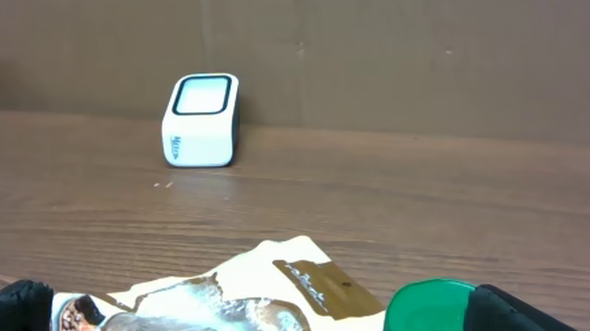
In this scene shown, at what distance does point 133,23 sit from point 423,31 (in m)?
0.434

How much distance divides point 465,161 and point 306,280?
298mm

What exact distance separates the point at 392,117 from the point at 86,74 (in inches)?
20.57

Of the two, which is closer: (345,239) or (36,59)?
(345,239)

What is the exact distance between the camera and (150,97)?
2.349ft

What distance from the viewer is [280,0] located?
1.931 feet

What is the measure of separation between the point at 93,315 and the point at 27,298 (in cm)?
25.5

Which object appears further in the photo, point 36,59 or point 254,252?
point 36,59

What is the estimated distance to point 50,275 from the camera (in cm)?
37.8

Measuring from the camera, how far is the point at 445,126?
61.3 centimetres

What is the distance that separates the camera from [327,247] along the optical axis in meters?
0.406

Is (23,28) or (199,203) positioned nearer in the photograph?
(199,203)

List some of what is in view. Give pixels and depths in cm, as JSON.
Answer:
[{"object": "white barcode scanner", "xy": [201, 119], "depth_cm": 53.6}]

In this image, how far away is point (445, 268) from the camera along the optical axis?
37.8 cm

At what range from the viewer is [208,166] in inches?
21.80

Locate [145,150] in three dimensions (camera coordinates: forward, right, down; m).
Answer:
(0.602, -0.212, -0.021)

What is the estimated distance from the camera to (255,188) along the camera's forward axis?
19.80 inches

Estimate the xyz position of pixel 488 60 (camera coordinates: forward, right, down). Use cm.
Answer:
(56.2, 24.3, -13.2)
